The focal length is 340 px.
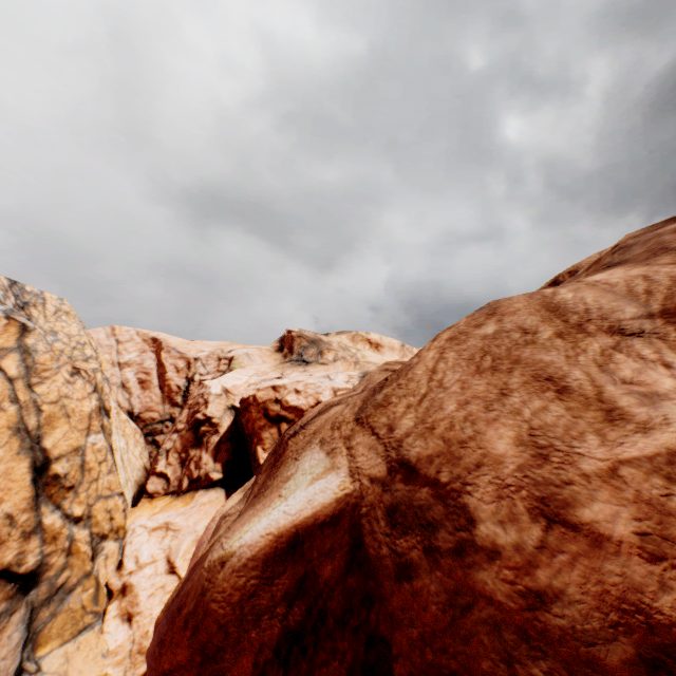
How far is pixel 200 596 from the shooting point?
3477mm

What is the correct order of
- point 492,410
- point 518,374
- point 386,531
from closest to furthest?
1. point 386,531
2. point 492,410
3. point 518,374

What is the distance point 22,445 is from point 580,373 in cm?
2307

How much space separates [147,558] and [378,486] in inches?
962

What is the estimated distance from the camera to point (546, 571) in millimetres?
2197

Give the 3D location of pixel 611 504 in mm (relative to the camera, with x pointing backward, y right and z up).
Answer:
(-2248, 1816, -1106)

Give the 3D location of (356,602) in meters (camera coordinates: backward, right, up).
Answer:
(-2.89, 0.16, -2.27)

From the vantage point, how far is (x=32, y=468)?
672 inches

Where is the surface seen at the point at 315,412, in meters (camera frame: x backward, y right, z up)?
(-5.75, -0.39, -1.27)

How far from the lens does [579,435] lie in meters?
2.69

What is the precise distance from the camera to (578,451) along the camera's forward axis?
101 inches

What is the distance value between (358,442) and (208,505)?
24.9 meters

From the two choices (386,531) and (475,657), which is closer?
(475,657)

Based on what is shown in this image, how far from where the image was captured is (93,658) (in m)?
17.3

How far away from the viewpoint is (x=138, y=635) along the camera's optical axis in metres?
18.3

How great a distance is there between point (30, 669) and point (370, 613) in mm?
23892

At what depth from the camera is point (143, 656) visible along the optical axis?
1791 cm

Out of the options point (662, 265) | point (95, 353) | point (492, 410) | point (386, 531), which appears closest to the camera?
point (386, 531)

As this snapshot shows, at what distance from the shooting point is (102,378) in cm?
2422

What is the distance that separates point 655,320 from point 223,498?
26.9 m

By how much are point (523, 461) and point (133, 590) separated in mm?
25457

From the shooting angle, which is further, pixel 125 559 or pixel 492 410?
pixel 125 559

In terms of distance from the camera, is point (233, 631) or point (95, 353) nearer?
point (233, 631)
